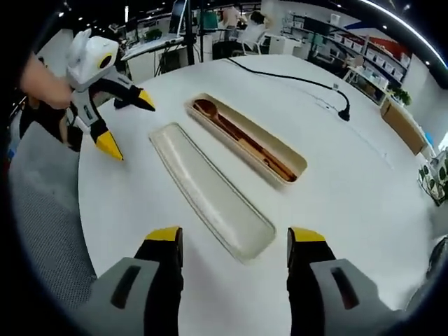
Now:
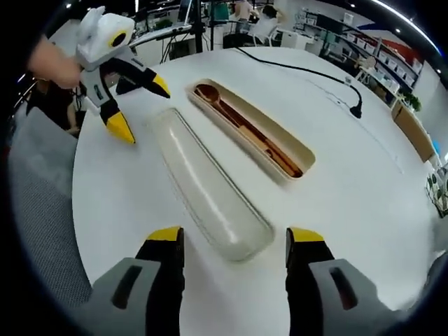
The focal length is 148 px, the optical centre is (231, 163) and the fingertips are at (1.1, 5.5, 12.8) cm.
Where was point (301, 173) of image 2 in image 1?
[295, 178]
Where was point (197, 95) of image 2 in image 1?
[196, 110]
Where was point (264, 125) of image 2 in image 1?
[260, 136]
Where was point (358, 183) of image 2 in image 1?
[348, 182]
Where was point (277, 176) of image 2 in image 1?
[274, 181]
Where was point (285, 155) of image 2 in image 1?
[280, 162]
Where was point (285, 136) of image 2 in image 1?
[279, 145]
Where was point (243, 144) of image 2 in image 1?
[242, 155]
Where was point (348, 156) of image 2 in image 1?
[338, 158]
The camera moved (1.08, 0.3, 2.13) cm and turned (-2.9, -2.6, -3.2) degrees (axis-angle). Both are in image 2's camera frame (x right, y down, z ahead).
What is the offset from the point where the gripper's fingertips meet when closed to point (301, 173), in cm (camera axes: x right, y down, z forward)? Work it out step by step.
Match in image 1: (295, 178)
Lens distortion: small
Without the rotation = (295, 178) rotated by (2.9, 2.6, 3.2) degrees = (302, 174)
Parallax in x = 302 - 301 = 1 px, too small to triangulate
Depth ≈ 15.0 cm
Right of the camera ≈ 7.7 cm
Down from the camera ≈ 1.2 cm
From the fingertips = (right, down, depth) - fingertips = (7.7, 1.2, 15.0) - (1.1, 5.5, 12.8) = (6.6, -4.3, 2.2) cm
Is that point where the fingertips would close? no
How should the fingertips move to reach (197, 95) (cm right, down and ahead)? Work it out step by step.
Match in image 1: (196, 110)
Lens distortion: small
Without the rotation = (196, 110) rotated by (2.9, 2.6, 3.2) degrees = (206, 100)
Parallax in x = 206 - 197 = 9 px, too small to triangulate
Depth ≈ 21.2 cm
Right of the camera ≈ -5.4 cm
Down from the camera ≈ -10.7 cm
From the fingertips = (right, down, depth) - fingertips = (-5.4, -10.7, 21.2) - (1.1, 5.5, 12.8) = (-6.5, -16.2, 8.4) cm
Is that point where the fingertips would close? no
